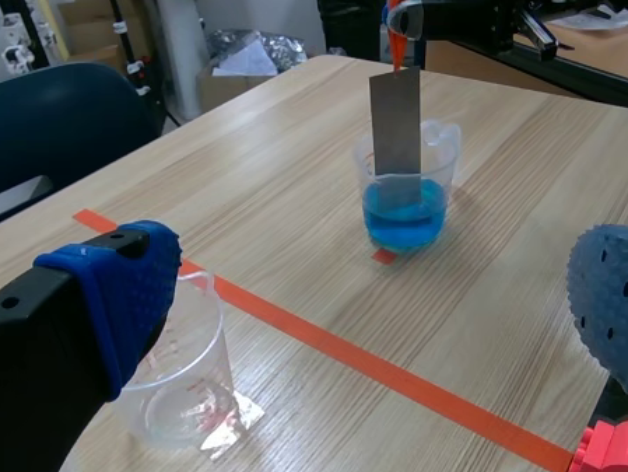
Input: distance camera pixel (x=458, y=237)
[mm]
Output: 520 millimeters.
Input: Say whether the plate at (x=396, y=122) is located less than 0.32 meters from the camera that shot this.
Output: No.
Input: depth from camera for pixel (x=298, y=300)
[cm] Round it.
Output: 47 centimeters.
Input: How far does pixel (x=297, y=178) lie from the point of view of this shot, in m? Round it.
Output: 0.63 meters.
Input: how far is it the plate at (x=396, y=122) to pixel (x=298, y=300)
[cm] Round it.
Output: 17 centimeters.
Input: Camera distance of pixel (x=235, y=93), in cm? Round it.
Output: 239 centimeters.
